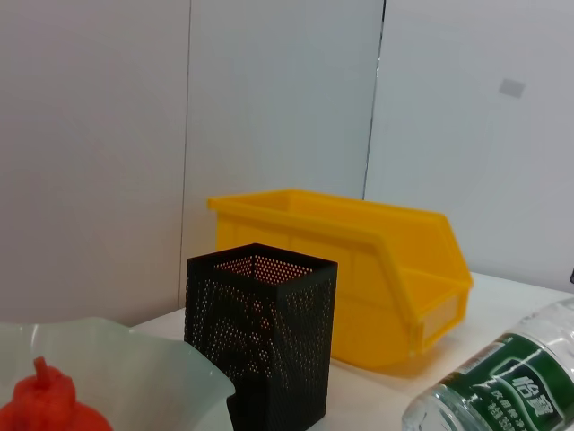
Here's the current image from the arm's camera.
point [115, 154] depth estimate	47.3 cm
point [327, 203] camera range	58.4 cm
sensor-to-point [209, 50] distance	54.4 cm
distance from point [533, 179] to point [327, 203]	33.8 cm
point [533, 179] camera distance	74.9 cm
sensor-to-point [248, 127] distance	61.3 cm
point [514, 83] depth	74.6 cm
